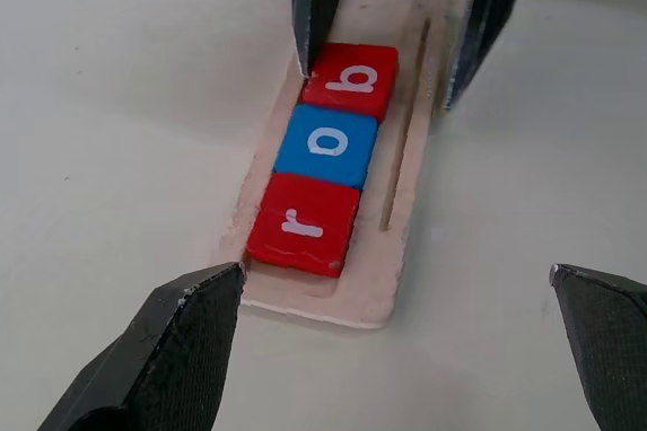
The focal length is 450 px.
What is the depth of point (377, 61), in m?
0.176
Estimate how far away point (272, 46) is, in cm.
19.3
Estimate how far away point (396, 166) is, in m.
0.165
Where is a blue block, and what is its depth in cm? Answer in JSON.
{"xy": [328, 144], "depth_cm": 16.1}
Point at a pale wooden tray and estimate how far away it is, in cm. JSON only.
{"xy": [395, 12], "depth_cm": 19.9}
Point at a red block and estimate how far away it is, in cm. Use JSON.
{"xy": [352, 77], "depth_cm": 17.3}
